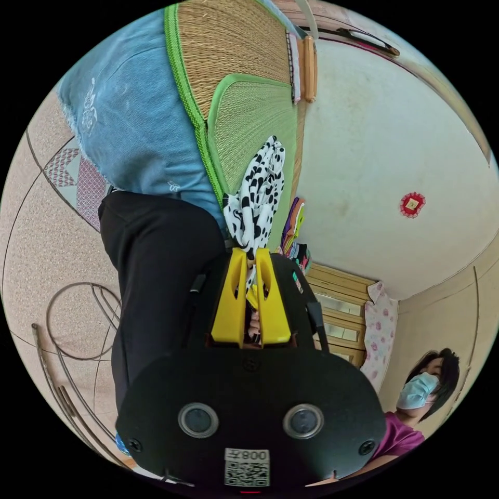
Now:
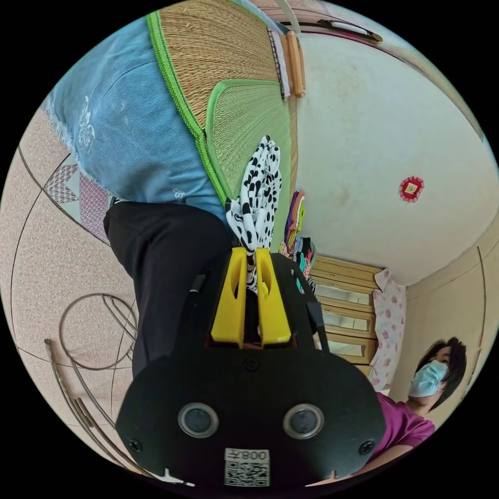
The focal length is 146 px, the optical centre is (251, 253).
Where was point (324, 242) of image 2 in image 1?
[320, 250]
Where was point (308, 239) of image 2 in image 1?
[304, 246]
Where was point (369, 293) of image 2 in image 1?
[361, 305]
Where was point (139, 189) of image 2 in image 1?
[134, 179]
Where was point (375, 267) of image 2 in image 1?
[369, 279]
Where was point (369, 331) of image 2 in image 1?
[358, 342]
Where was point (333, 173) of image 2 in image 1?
[335, 182]
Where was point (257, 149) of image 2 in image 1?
[262, 147]
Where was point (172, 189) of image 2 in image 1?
[167, 181]
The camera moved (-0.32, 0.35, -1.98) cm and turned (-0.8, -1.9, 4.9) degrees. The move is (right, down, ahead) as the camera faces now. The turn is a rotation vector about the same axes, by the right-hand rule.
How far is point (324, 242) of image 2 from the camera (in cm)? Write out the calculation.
In image 1: (320, 250)
Lens distortion: too large to triangulate
Depth by eye ≈ 256.3 cm
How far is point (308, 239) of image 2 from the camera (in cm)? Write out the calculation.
In image 1: (304, 246)
Lens distortion: small
Corrected for the turn = (304, 246) rotated by (0.8, 1.9, -4.9) degrees = (309, 239)
Parallax in x = 309 - 308 = 1 px, too small to triangulate
Depth by eye ≈ 245.9 cm
